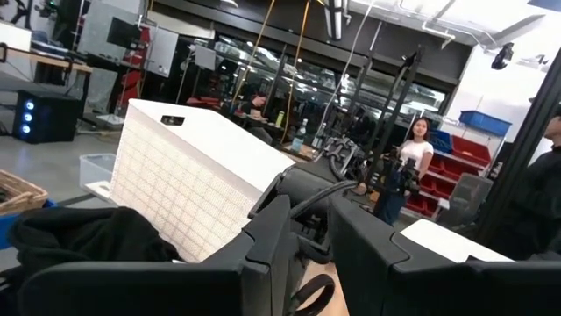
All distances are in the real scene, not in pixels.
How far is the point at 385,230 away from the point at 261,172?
686 millimetres

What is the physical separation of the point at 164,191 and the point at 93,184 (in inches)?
102.56

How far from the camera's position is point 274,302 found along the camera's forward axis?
0.062m

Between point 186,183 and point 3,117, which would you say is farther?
point 3,117

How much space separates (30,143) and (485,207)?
4181mm

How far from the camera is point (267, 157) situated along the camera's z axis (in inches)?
29.88

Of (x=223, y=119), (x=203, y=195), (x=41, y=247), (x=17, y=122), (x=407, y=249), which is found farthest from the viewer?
(x=17, y=122)

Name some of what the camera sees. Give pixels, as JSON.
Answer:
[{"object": "person", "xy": [415, 150]}]

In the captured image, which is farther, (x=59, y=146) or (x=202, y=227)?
(x=59, y=146)

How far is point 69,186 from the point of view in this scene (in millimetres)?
2565

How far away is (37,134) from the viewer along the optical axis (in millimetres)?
3215

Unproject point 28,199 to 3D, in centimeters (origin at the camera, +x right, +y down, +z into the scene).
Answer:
(-155.6, 23.7, 171.3)

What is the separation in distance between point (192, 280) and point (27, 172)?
3421 millimetres

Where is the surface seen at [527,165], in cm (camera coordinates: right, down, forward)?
(59.0, 1.1, 67.8)

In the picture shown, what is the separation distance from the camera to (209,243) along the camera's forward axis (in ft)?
1.726

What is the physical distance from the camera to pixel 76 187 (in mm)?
2592

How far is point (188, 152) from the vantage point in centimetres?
51.3

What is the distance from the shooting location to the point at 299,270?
0.251 m
